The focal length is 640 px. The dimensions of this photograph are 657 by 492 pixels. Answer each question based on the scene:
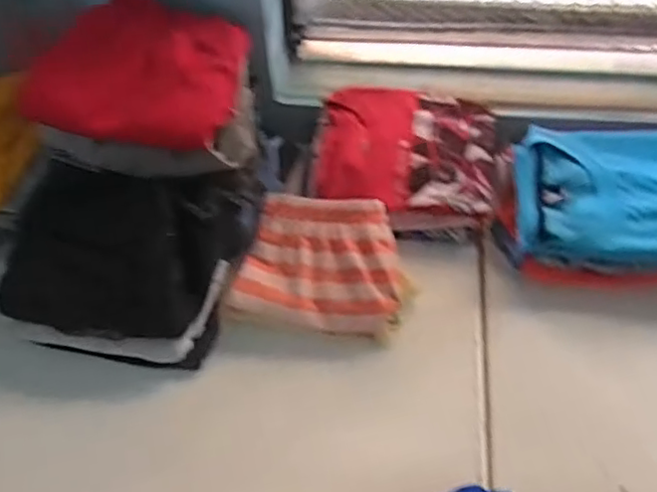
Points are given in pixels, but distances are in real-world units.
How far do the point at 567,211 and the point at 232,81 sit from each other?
1.259 ft

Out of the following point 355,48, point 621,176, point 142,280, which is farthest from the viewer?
point 355,48

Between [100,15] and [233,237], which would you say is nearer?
[100,15]

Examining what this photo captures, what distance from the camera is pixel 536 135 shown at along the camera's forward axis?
28.82 inches

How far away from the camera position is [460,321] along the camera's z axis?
68.4 cm

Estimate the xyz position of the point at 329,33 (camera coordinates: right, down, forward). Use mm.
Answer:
(2, -285, 842)

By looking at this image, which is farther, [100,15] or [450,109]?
[450,109]

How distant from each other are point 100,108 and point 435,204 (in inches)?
14.57

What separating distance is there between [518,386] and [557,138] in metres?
0.281

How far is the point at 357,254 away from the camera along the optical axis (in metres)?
0.661

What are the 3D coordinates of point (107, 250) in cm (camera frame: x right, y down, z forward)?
(-21.9, 0.5, 62.7)

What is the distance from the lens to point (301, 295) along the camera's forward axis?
0.663 metres

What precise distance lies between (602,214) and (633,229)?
33mm

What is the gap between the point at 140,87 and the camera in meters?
0.634

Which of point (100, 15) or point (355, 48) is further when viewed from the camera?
point (355, 48)

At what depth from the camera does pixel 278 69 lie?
0.789 m

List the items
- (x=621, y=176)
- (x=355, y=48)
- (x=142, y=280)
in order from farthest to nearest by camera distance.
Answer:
(x=355, y=48) > (x=621, y=176) > (x=142, y=280)

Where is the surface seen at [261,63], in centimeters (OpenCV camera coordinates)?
(-8.0, -21.7, 74.5)

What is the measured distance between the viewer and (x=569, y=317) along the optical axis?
70.6 cm

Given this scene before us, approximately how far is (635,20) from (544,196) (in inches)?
11.60

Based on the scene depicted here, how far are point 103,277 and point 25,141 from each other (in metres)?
0.227

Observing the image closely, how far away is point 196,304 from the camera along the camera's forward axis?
2.144ft

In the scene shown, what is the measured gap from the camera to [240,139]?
669 millimetres
